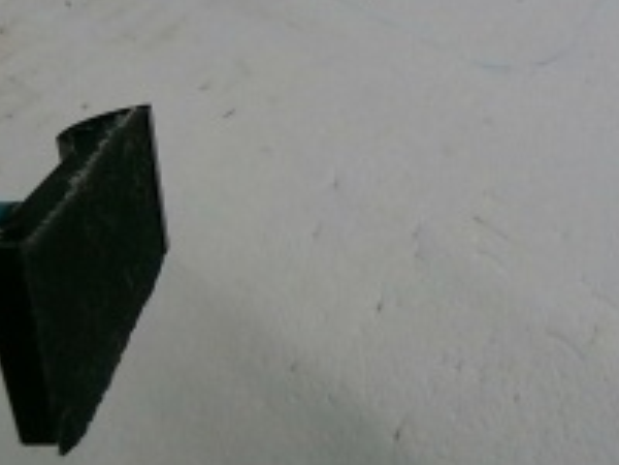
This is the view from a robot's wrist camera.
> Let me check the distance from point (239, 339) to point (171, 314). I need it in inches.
0.7 in
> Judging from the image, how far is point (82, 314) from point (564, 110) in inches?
7.4 in
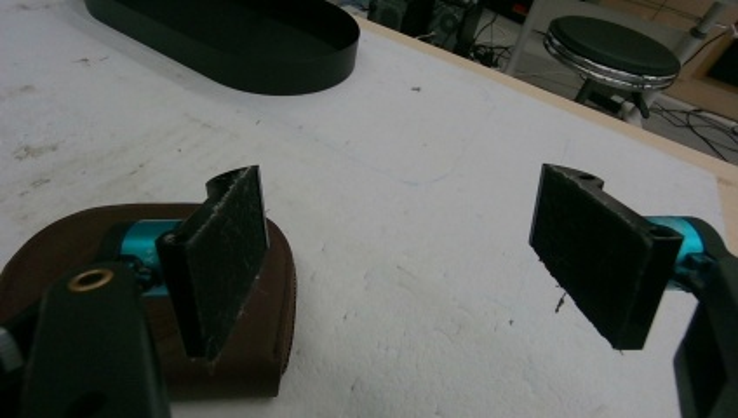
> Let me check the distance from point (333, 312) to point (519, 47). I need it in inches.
65.8 in
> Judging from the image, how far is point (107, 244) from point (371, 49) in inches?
14.3 in
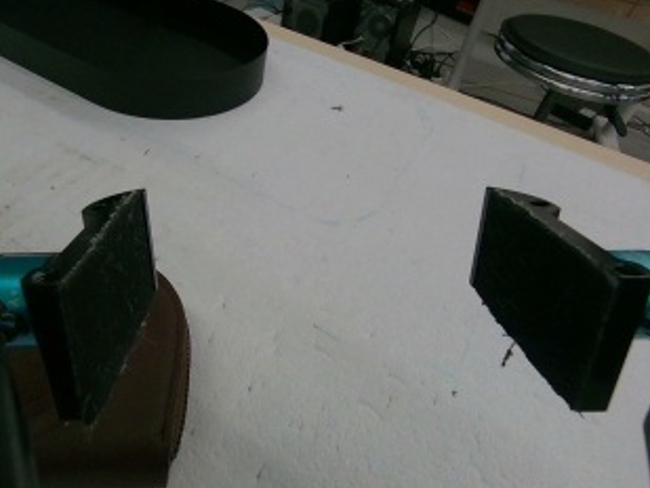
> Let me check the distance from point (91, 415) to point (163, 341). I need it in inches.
3.3 in
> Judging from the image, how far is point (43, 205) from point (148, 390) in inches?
5.4 in
